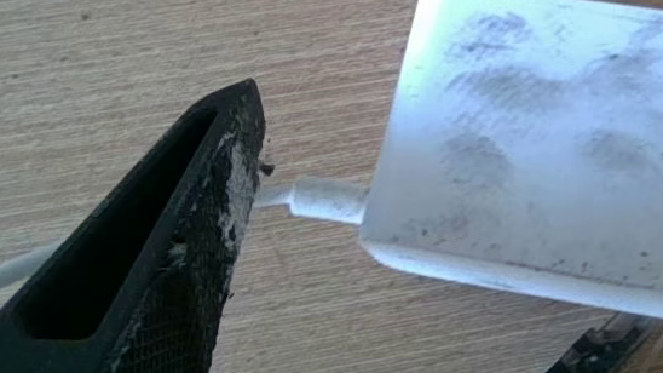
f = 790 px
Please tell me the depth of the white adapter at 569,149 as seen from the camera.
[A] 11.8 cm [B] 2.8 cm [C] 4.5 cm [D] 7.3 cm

A

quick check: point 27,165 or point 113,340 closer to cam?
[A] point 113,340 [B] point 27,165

A

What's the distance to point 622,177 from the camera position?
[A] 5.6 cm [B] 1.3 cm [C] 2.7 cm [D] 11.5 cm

D

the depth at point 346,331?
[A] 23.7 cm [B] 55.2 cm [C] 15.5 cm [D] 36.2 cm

C

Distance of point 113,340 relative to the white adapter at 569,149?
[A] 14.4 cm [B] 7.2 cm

B

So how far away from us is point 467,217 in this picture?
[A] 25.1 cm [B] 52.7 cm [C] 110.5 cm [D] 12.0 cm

D

